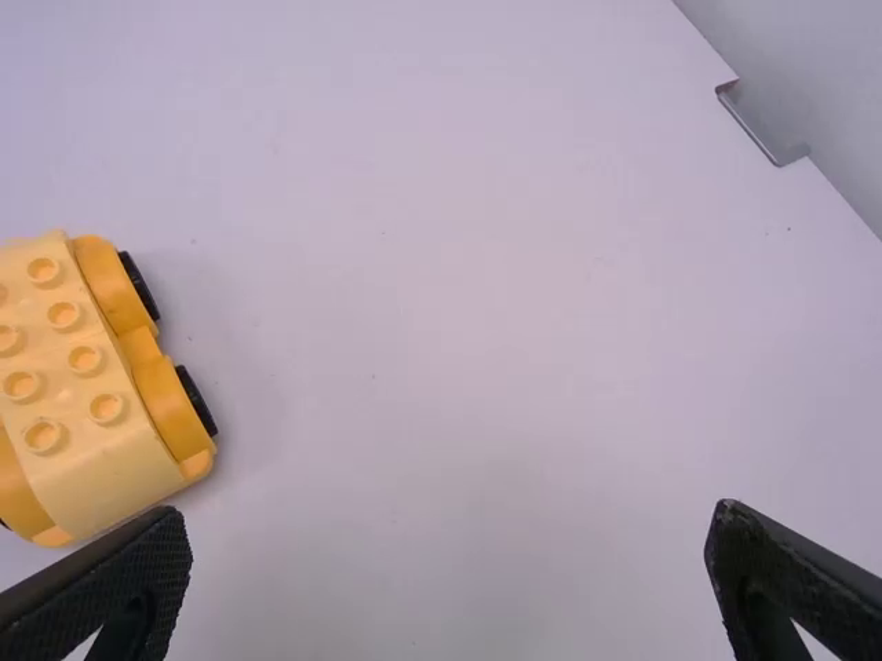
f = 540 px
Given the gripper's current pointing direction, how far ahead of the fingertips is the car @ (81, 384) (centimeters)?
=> 6.0 centimeters
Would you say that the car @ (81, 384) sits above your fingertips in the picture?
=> Yes
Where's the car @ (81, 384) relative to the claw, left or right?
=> Left
